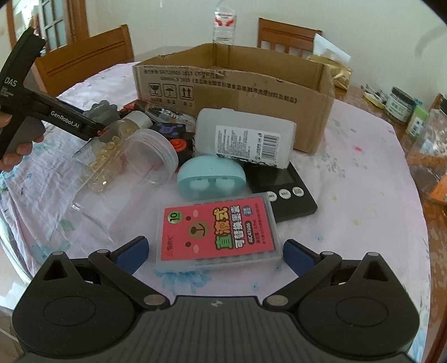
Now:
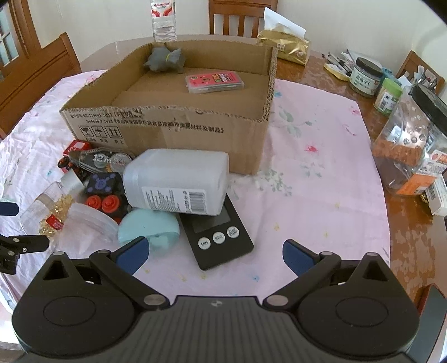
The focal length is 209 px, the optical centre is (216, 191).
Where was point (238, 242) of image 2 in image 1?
[303, 201]
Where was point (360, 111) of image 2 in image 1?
[395, 132]
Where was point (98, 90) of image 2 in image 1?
[168, 65]
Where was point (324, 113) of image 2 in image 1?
[365, 126]
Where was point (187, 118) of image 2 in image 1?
[267, 85]
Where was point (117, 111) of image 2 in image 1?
[198, 70]
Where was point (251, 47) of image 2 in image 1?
[306, 62]
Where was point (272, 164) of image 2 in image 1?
[327, 150]
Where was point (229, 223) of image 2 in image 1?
[293, 183]
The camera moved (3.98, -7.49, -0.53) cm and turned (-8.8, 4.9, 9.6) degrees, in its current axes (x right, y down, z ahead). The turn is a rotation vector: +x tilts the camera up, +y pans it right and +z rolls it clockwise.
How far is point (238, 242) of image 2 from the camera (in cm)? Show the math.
In image 1: (303, 201)
Lens distortion: too large to triangulate
Depth: about 18.0 cm
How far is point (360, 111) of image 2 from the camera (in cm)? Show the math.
In image 1: (395, 132)
Lens distortion: too large to triangulate
Depth: about 30.9 cm
